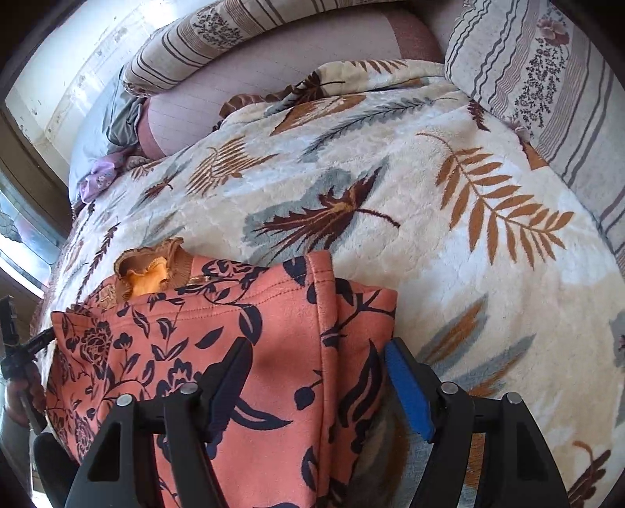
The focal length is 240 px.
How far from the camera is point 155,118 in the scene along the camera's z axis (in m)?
0.417

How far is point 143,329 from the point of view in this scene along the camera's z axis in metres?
0.170

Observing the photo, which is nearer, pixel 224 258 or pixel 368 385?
pixel 368 385

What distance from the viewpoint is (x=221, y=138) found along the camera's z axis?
1.226ft

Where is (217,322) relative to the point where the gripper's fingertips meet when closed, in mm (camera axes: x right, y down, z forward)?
(-67, -5, 19)

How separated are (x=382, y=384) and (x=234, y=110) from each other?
0.532 meters

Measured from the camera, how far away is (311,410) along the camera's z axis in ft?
0.325

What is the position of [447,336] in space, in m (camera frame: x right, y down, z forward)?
(0.078, 0.036, 0.125)

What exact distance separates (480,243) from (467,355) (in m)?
0.085

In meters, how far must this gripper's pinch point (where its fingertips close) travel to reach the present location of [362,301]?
0.033

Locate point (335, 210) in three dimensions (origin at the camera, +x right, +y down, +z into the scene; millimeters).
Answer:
(16, -56, 203)

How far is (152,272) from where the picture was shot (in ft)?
0.738

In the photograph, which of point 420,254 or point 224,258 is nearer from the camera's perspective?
point 420,254

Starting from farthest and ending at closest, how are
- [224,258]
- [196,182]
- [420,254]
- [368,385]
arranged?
[196,182]
[224,258]
[420,254]
[368,385]

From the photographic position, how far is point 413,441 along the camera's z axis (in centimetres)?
9.8

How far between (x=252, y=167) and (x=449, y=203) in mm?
241

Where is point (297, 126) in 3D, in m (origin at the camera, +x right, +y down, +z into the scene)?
(-0.030, -0.230, 0.319)

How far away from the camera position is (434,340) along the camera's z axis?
127mm

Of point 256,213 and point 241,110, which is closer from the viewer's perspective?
point 256,213

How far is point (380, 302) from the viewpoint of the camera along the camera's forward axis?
0.432 ft

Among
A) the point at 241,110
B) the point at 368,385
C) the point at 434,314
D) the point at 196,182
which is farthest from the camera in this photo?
the point at 241,110

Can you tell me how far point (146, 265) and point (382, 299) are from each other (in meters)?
0.262

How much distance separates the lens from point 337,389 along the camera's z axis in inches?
4.15

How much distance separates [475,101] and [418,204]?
0.279 meters

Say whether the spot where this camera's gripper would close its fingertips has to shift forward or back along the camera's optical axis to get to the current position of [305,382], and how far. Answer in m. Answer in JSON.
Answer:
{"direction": "back", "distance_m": 0.022}

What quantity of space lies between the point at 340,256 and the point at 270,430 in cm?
12.7

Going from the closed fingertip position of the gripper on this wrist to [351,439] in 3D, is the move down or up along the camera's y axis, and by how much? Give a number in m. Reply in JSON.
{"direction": "down", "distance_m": 0.047}
